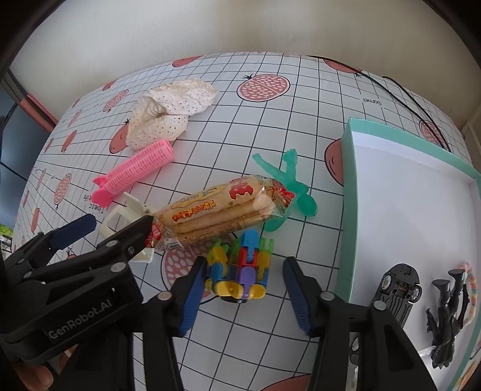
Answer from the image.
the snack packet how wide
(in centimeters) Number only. 2.7
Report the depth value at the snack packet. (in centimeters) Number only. 9.8
